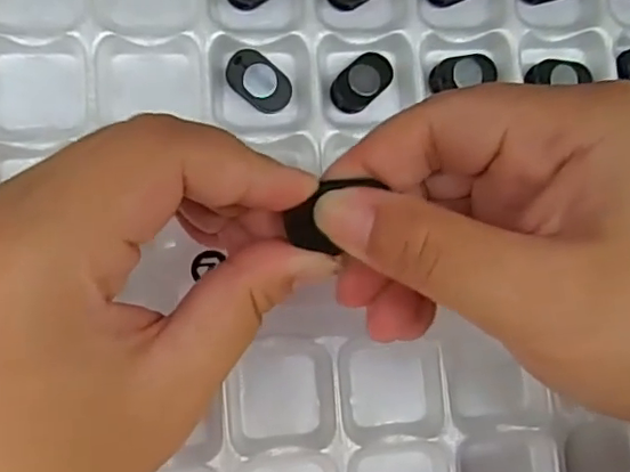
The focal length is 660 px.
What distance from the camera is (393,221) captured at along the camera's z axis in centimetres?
15.2

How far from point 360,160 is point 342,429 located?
0.13 meters

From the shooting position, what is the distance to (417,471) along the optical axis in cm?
26.7

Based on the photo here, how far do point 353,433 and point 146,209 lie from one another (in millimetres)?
162

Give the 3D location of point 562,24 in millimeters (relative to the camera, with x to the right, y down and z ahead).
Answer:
(112, -96, 296)

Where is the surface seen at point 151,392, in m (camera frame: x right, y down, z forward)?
(-0.036, 0.035, 0.145)

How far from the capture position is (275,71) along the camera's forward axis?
10.66 inches

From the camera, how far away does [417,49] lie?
0.906 feet

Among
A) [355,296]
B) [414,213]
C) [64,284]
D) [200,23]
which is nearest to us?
[64,284]

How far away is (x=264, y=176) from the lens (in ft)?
0.50

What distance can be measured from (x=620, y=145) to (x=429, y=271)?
0.05m

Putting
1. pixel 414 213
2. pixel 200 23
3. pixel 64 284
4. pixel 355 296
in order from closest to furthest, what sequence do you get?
pixel 64 284, pixel 414 213, pixel 355 296, pixel 200 23

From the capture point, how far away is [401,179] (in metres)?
0.17

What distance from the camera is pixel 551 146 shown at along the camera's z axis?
0.15m

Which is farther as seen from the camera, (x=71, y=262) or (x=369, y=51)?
(x=369, y=51)

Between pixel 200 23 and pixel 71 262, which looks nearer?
pixel 71 262

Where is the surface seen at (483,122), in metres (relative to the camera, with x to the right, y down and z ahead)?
(0.039, -0.027, 0.153)

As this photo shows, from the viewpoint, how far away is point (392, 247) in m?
0.15

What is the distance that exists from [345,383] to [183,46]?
0.15 meters

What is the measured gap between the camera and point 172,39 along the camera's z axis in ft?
0.87

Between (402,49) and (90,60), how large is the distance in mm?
127

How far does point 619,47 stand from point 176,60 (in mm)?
196

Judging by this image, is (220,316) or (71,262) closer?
(71,262)
